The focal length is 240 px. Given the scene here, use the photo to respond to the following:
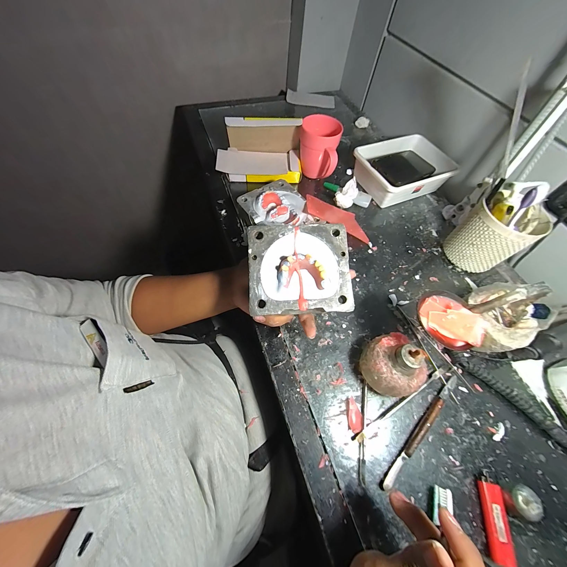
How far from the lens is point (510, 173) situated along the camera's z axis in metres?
0.376

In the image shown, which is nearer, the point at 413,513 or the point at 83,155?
the point at 413,513

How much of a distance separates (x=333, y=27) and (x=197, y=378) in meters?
0.893

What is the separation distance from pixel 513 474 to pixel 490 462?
2.5cm

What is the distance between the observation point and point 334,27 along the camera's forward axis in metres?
0.626

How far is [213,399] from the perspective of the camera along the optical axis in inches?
12.46

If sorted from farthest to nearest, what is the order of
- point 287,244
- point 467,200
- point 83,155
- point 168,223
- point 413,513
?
1. point 168,223
2. point 83,155
3. point 467,200
4. point 287,244
5. point 413,513

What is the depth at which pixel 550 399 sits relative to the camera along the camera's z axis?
33.3 centimetres

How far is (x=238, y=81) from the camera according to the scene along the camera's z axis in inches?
27.41

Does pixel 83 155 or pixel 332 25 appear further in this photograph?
pixel 83 155

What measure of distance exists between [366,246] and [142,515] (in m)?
0.456

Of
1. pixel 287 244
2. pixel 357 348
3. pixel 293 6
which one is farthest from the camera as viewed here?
pixel 293 6

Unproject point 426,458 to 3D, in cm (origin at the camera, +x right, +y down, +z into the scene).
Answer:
(17.5, 21.4, 29.1)

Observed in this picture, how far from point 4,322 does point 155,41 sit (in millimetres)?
716

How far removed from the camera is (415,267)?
432 mm

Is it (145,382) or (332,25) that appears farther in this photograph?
(332,25)

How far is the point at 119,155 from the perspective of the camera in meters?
0.732

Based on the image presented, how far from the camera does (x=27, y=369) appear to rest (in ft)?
0.618

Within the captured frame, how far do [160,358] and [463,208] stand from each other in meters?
0.585

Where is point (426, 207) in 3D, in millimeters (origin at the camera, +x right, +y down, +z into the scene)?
(308, -165, 514)

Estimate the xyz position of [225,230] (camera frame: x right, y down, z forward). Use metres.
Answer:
(-0.110, -0.100, 0.453)

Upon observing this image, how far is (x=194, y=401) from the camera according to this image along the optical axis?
29.5 cm

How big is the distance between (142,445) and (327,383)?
0.719 feet
